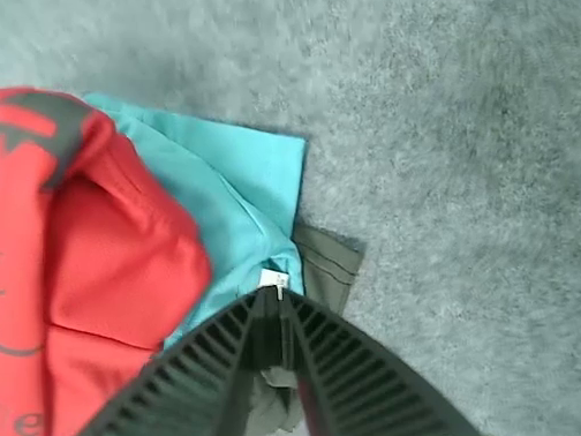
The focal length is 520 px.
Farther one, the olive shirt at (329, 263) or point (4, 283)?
the olive shirt at (329, 263)
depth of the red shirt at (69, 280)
8.0 inches
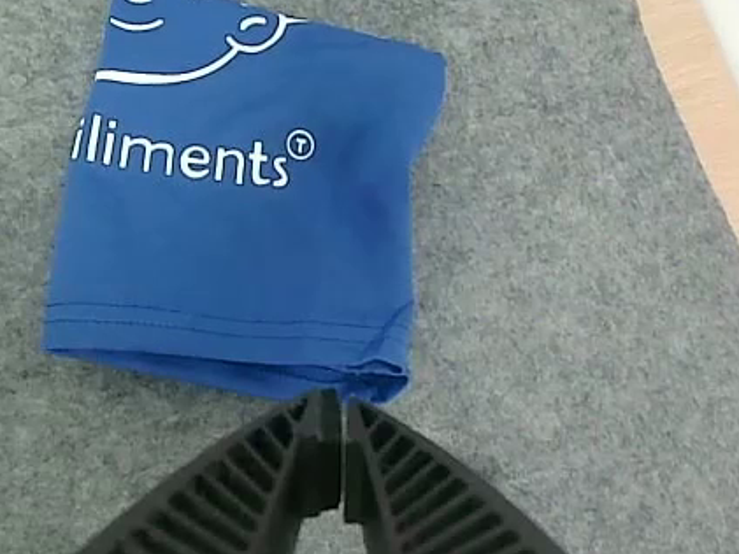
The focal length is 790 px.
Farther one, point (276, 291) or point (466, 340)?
point (466, 340)
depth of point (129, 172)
11.7 inches
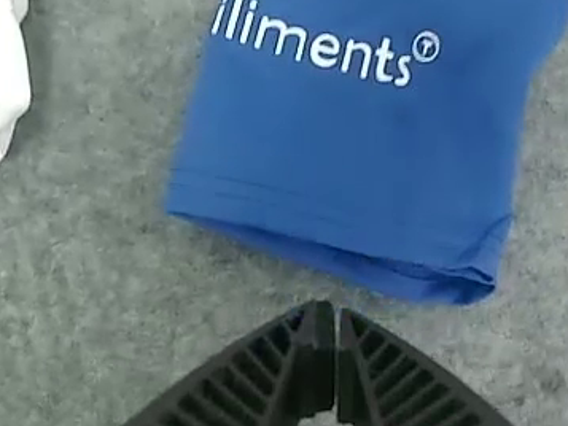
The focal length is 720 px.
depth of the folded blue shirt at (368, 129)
11.0 inches
